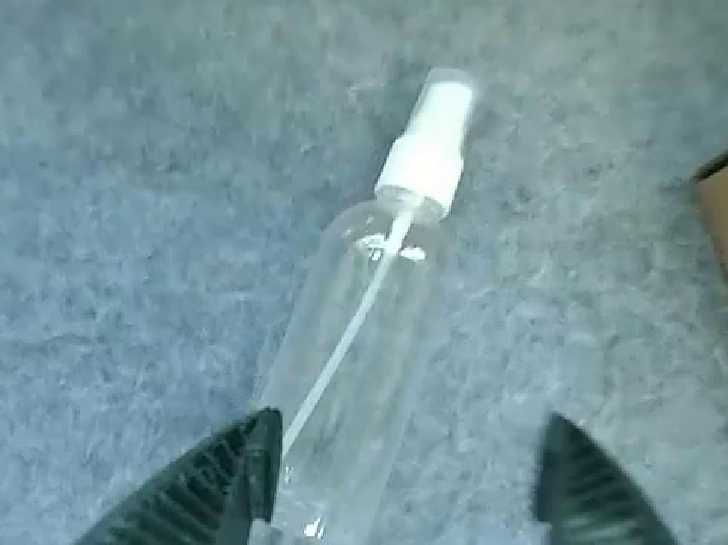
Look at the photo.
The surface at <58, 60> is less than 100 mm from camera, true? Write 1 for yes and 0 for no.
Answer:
0
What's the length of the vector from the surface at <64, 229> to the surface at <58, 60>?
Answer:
61 mm
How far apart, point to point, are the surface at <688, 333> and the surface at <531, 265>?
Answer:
50 mm
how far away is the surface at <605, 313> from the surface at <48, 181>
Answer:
189 mm
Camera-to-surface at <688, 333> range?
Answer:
209 mm
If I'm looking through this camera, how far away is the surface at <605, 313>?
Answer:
212 mm
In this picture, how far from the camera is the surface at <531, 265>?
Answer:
216 mm
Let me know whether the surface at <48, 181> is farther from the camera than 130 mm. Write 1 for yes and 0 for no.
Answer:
1
